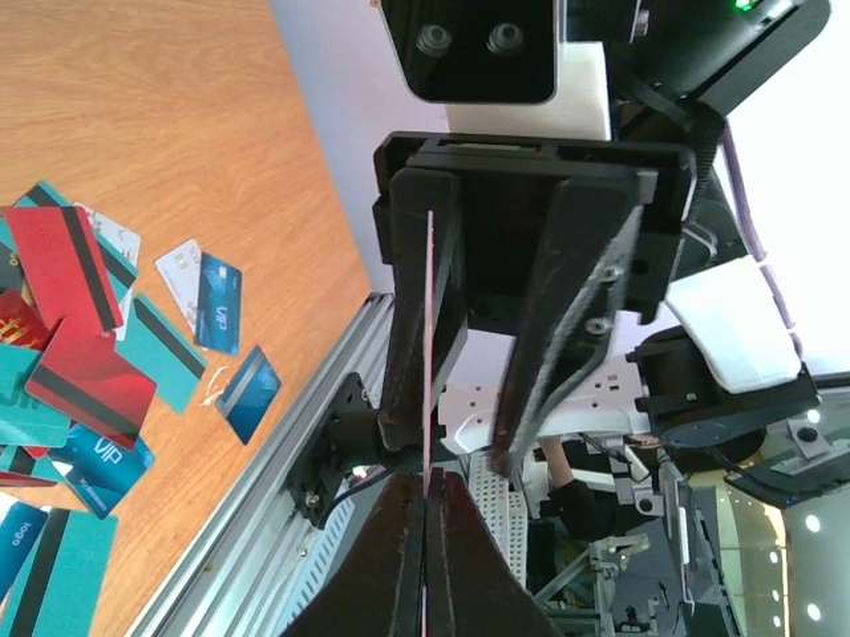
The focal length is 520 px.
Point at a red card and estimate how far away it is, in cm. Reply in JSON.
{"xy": [60, 255], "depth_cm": 32.8}
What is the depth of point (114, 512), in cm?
33.7
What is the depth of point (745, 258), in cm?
27.8
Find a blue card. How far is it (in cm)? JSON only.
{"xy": [253, 390], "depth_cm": 49.1}
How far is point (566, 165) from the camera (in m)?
0.15
